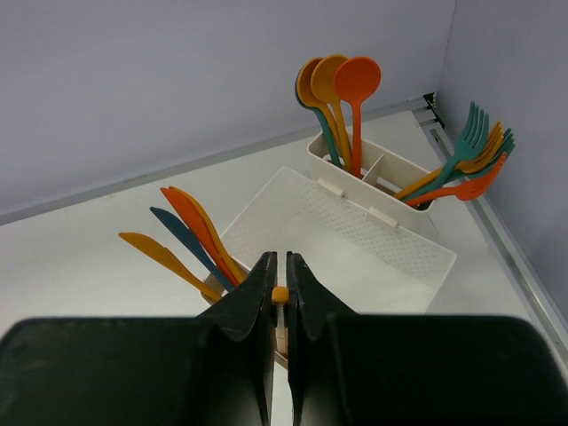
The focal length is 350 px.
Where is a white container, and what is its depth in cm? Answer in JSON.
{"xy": [385, 166], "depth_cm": 33.9}
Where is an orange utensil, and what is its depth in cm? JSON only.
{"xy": [358, 75], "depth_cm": 29.6}
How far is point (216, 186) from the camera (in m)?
0.526
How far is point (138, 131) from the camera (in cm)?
51.9
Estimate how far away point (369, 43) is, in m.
0.468
